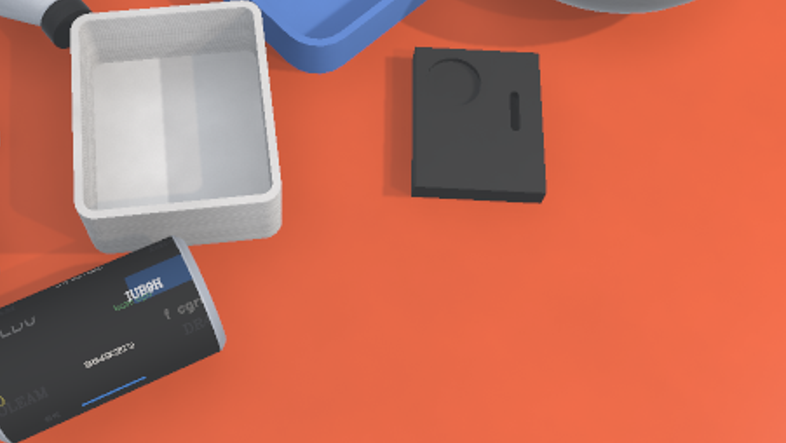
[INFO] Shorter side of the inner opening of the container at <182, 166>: 10.1 cm
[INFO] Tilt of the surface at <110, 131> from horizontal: 0°
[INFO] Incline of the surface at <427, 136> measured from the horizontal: 0°
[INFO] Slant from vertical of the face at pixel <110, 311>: 86°
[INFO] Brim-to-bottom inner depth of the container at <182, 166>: 4.6 cm
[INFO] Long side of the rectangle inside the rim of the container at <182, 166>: 12.1 cm
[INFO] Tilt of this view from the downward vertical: 24°
